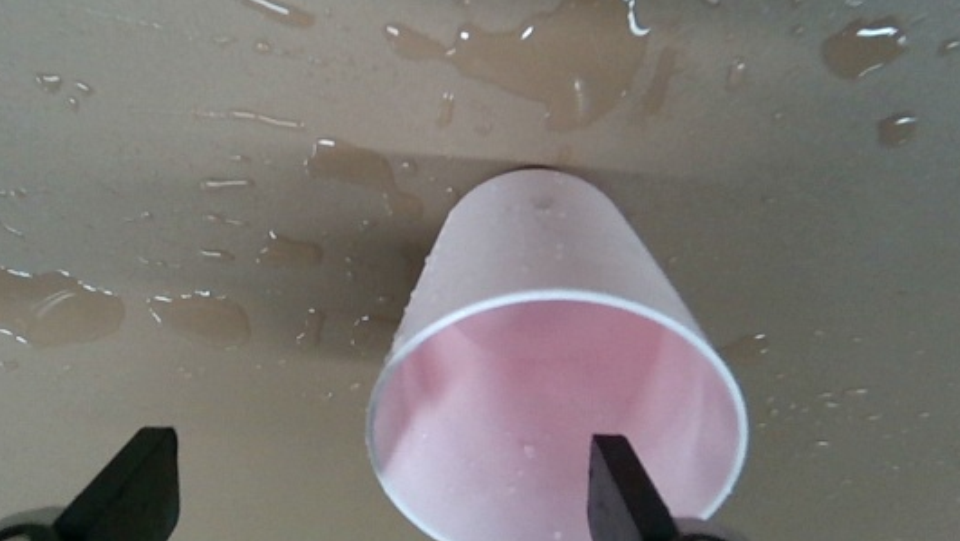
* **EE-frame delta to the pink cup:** right 4.6 centimeters, then up 1.8 centimeters, then forward 5.4 centimeters
